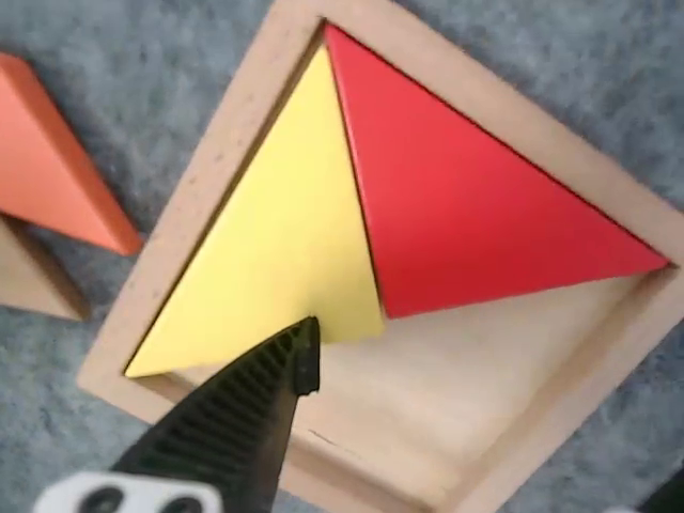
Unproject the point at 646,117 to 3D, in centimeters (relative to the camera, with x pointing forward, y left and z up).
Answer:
(12.2, -7.8, 3.4)

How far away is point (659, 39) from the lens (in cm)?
11.7

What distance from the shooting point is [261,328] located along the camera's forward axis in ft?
0.461

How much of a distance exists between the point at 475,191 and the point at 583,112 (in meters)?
0.036

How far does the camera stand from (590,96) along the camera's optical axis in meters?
0.123

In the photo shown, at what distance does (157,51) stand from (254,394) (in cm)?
9.9

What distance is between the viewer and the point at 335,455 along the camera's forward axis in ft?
0.504

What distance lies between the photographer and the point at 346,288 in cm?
13.4

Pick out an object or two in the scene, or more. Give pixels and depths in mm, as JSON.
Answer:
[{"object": "red triangle", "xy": [460, 214], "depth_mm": 122}, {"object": "yellow triangle", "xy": [273, 251], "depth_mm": 132}, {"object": "square wooden tray", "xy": [252, 103], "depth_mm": 120}]

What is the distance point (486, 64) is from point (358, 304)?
0.072 metres

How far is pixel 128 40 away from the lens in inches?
5.35

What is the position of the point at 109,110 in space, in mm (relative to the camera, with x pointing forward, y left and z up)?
(140, 65, 40)

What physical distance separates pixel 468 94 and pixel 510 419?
95 mm

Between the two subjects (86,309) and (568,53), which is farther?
(86,309)

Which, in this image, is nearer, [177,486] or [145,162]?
[177,486]

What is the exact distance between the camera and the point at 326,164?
123 millimetres

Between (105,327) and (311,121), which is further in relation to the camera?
(105,327)

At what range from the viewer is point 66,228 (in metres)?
0.136
